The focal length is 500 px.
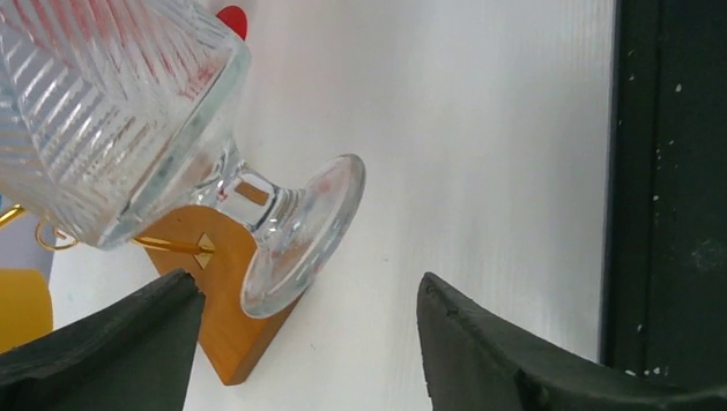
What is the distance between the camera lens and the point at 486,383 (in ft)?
0.277

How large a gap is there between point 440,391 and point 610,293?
190mm

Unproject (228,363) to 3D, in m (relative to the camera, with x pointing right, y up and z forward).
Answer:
(-0.112, -0.130, 0.402)

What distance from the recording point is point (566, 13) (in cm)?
31.3

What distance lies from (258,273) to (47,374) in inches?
3.14

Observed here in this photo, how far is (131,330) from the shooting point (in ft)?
0.312

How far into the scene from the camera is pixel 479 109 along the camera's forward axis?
335mm

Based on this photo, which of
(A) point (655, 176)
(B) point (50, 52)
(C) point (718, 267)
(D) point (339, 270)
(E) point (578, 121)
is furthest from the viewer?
(D) point (339, 270)

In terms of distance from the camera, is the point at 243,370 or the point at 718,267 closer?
the point at 718,267

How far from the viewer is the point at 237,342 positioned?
0.399 metres

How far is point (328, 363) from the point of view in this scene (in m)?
0.366

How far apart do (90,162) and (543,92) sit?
0.883 ft

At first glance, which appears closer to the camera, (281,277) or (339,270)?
(281,277)

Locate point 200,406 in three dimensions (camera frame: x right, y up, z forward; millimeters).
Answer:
(-149, -185, 440)

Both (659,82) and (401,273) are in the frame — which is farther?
(401,273)

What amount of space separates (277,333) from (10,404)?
35.4 centimetres

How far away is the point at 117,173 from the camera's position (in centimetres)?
11.5

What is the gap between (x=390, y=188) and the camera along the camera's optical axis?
1.193ft

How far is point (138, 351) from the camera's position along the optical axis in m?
0.098

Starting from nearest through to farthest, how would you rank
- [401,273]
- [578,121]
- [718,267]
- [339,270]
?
[718,267] < [578,121] < [401,273] < [339,270]

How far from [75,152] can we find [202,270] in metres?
0.348

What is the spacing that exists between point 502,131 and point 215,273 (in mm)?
264

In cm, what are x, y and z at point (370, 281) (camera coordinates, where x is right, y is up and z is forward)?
(0.4, -5.4, 35.9)
